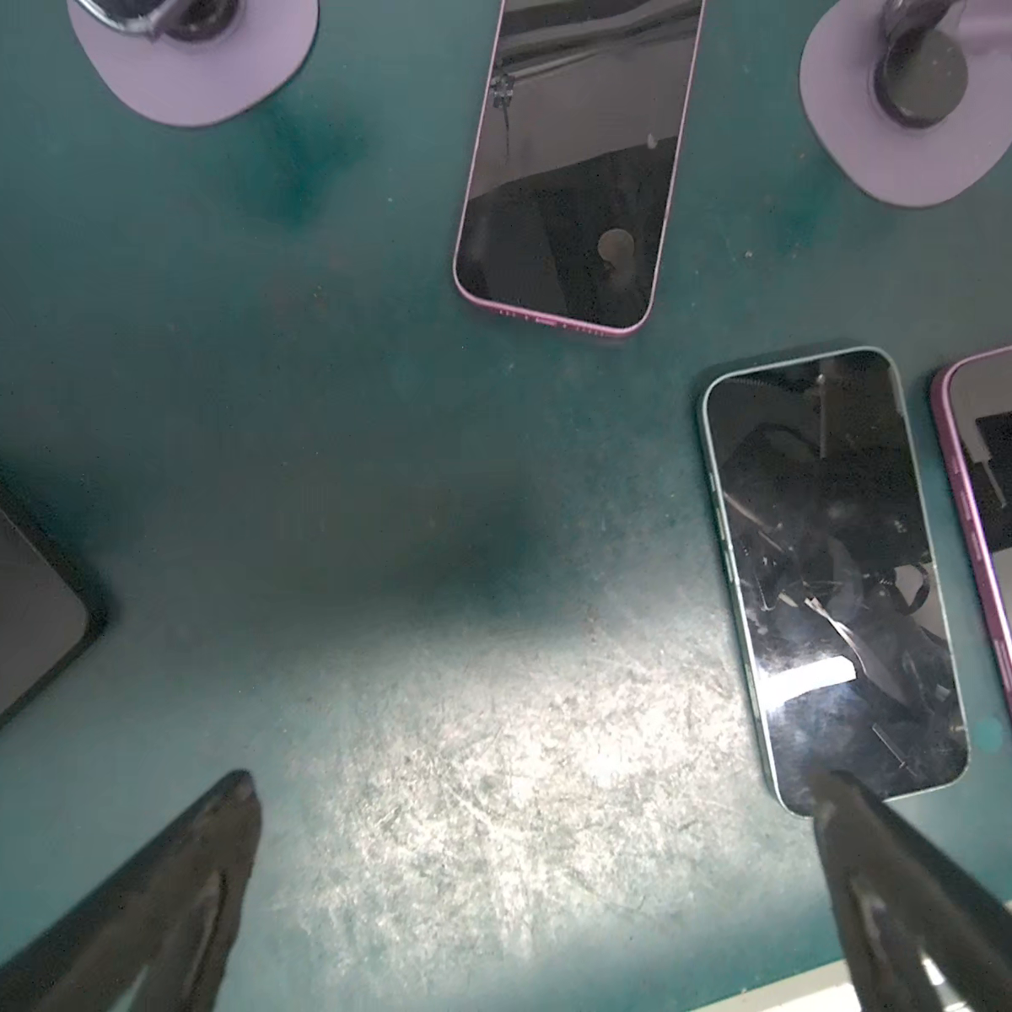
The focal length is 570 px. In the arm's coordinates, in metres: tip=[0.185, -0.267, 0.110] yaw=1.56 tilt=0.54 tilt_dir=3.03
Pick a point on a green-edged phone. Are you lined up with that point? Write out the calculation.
Green-edged phone: pixel (828, 570)
Where the gripper would land: (511, 664)
Gap right in the picture ≈ 0.112 m
Gap up in the picture ≈ 0.030 m
Picture right, in the arm's axes = (cos(yaw), sin(yaw)) = (cos(1.56), sin(1.56)) = (0.011, 1.000)
Picture up, in the arm's axes = (-sin(yaw), cos(yaw)) = (-1.000, 0.011)
Move = gap right · picture right + gap up · picture up = 0.112 · (0.011, 1.000) + 0.030 · (-1.000, 0.011) = (-0.029, 0.112) m
New position = tip + move = (0.185, -0.267) + (-0.029, 0.112) = (0.156, -0.155) m
Distance to move = √((-0.029)² + 0.112²) = 0.116 m
Lined up (within 0.02 m)? 0.116 ≥ 0.02, so no
